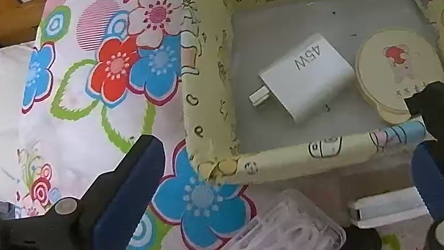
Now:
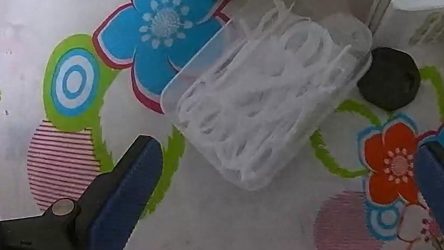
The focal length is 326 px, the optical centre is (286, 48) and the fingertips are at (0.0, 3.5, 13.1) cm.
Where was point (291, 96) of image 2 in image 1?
out of view
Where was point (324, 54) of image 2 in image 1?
[312, 243]
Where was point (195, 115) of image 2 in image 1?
out of view
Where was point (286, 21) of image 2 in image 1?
[288, 221]
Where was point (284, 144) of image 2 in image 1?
out of view
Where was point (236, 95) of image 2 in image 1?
out of view
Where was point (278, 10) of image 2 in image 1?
[283, 211]
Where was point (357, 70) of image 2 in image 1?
[337, 246]
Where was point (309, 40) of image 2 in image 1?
[303, 234]
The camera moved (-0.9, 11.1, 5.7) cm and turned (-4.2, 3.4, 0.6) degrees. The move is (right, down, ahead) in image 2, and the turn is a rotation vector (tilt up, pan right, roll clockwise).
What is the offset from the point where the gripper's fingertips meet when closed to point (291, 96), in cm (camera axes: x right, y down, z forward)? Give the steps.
In image 1: out of view, so can't triangulate
Depth ≈ 13.5 cm
Right of the camera = (x - centre x) × depth / focal length = (291 - 286) × 13.5 / 326 = 0.2 cm
Down from the camera = (y - centre y) × depth / focal length = (96 - 48) × 13.5 / 326 = 2.0 cm
From the fingertips = (right, down, depth) - fingertips = (0.2, 2.0, 13.5) - (0.0, 3.5, 13.1) = (0.2, -1.5, 0.4) cm
If I closed now, would that point be between the fingertips? maybe
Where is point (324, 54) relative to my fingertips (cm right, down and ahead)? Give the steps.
In image 1: (312, 243)
Lens distortion: too large to triangulate
Depth ≈ 14.0 cm
Right of the camera = (x - centre x) × depth / focal length = (324 - 286) × 14.0 / 326 = 1.6 cm
Down from the camera = (y - centre y) × depth / focal length = (54 - 48) × 14.0 / 326 = 0.3 cm
From the fingertips = (right, down, depth) - fingertips = (1.6, 0.3, 14.0) - (0.0, 3.5, 13.1) = (1.6, -3.2, 0.9) cm
If I closed now, would that point be between the fingertips? no
